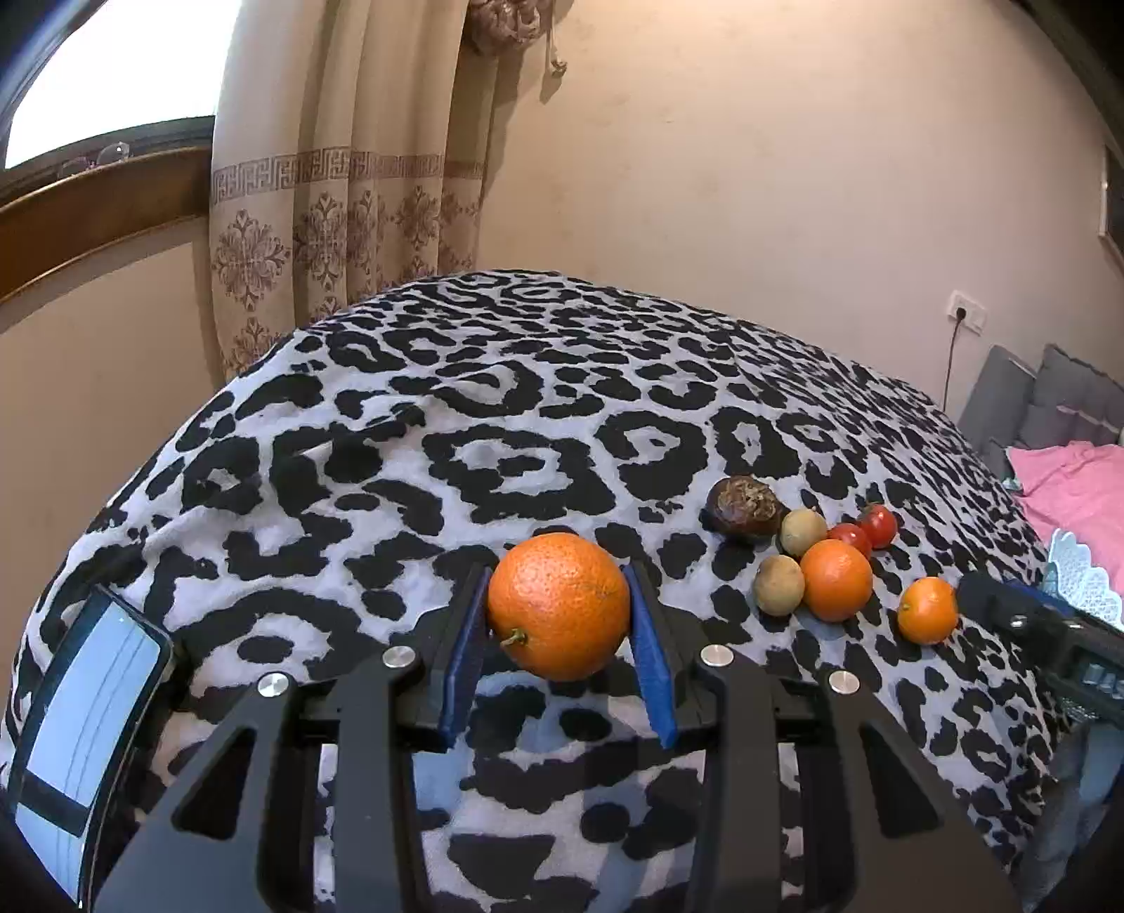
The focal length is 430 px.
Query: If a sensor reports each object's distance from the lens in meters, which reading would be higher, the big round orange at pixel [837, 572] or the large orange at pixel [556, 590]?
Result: The big round orange.
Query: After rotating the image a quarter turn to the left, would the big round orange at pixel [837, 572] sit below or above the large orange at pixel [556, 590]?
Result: Above.
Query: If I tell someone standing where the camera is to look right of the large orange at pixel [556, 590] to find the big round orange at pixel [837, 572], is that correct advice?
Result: Yes.
